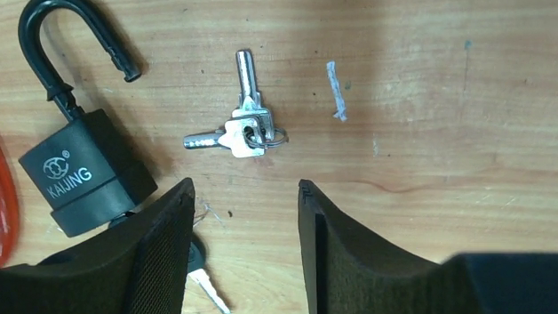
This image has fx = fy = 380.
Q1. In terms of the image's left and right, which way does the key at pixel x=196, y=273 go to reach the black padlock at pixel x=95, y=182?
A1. left

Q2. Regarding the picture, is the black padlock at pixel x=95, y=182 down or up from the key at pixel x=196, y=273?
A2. up

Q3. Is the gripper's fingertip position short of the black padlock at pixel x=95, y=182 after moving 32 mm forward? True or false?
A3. false

